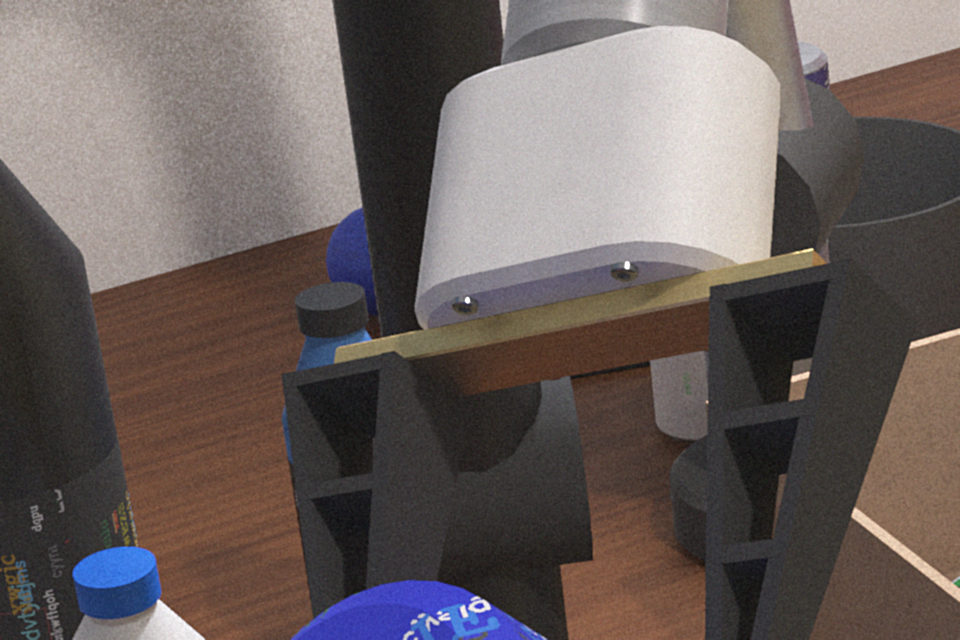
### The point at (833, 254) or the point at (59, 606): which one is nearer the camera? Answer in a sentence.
The point at (59, 606) sits closer.

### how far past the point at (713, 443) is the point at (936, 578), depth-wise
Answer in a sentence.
My estimate is 50.4 cm.

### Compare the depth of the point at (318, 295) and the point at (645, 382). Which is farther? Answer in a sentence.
The point at (645, 382) is the more distant one.

